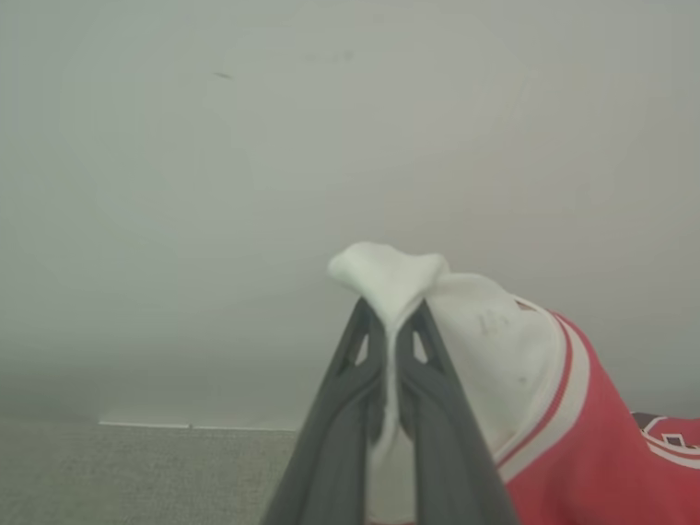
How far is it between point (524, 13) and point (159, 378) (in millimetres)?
403

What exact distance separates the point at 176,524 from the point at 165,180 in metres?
0.240

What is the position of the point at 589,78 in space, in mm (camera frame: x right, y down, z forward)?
(163, -127, 290)

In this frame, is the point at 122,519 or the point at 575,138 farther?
the point at 575,138

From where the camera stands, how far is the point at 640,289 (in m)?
0.376

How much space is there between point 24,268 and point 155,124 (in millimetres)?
167

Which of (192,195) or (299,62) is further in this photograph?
(192,195)

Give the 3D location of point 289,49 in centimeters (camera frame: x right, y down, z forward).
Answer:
(-3.9, -13.8, 30.0)

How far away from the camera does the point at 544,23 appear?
0.276 metres

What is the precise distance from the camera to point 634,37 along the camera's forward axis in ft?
0.899

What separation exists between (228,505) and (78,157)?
27.2 centimetres

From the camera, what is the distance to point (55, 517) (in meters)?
0.210

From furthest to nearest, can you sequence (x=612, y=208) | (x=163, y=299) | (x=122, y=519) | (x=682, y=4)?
(x=163, y=299)
(x=612, y=208)
(x=682, y=4)
(x=122, y=519)

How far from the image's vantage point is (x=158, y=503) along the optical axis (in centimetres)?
22.1

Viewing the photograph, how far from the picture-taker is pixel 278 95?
316mm

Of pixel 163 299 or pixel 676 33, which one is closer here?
pixel 676 33

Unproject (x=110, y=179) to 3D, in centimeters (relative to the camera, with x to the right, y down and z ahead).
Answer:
(-17.8, -6.2, 36.0)

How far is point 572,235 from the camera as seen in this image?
0.352 metres

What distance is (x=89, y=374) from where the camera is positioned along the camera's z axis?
1.345ft

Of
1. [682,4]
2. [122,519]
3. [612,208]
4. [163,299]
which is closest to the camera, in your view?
[122,519]

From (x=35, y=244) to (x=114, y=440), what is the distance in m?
0.208

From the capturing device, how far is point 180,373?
0.411m
